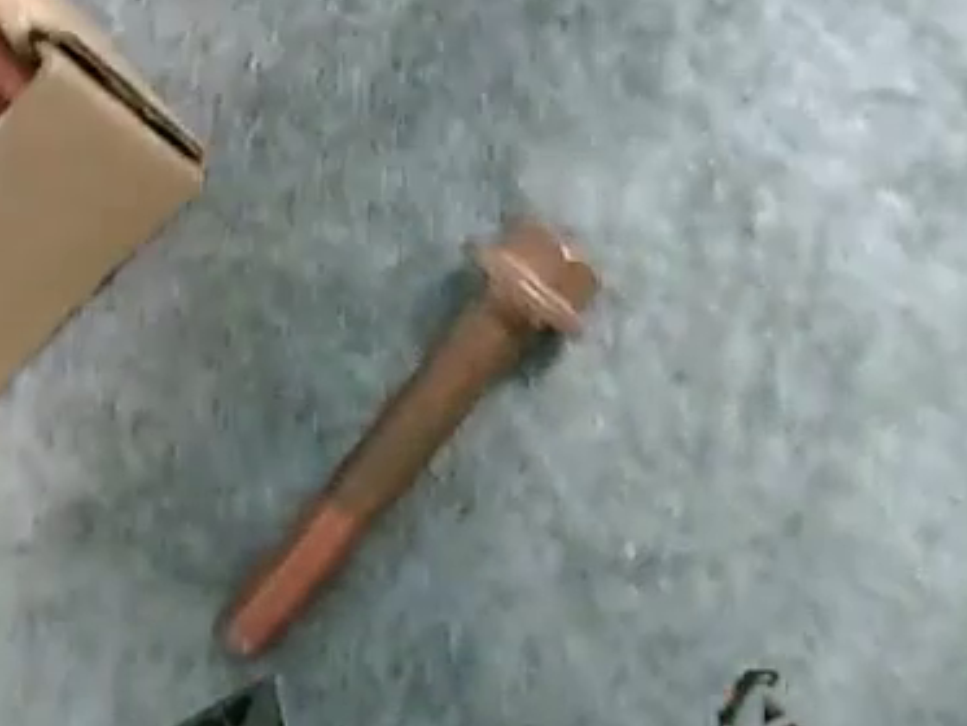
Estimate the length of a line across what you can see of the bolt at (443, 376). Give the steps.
Physical size ≈ 7.0 cm
Endpoints: (239, 590), (572, 242)
Size in the image = √((572 - 239)² + (590 - 242)²) = 482 px
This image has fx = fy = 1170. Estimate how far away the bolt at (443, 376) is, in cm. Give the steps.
Distance = focal length · physical size / size in the image = 1170 · 7.0 / 482 = 17.0 cm
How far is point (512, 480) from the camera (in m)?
0.170
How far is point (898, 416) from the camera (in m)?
0.157
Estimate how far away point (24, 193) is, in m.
0.154
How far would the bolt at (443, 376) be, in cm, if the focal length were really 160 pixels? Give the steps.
Distance = focal length · physical size / size in the image = 160 · 7.0 / 482 = 2.3 cm
